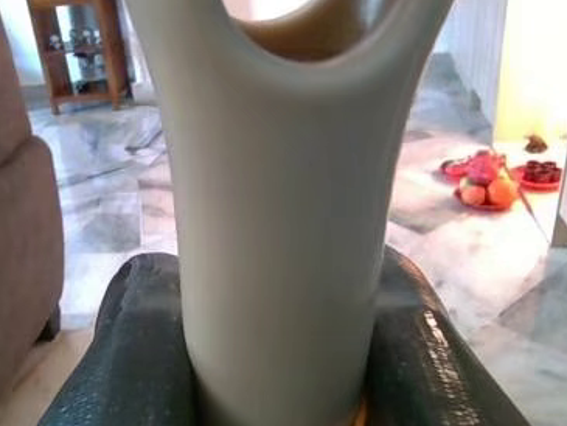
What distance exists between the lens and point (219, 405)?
0.065 m

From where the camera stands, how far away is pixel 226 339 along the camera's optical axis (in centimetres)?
6.1

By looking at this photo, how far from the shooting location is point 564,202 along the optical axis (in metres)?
1.571

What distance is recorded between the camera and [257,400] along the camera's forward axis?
63mm

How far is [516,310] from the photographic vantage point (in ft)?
4.640

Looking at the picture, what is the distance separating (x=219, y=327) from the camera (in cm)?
6.1

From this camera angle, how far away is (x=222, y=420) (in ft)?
0.216

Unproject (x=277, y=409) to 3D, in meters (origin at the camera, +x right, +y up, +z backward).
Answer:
(-0.001, -0.020, -0.063)

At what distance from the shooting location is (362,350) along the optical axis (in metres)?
0.066

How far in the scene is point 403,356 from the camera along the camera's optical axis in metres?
0.070
